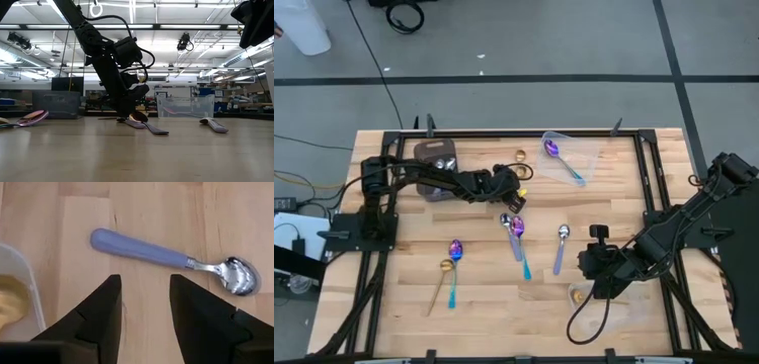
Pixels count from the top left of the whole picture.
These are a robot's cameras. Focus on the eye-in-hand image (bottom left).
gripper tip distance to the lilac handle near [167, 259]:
13.6 cm
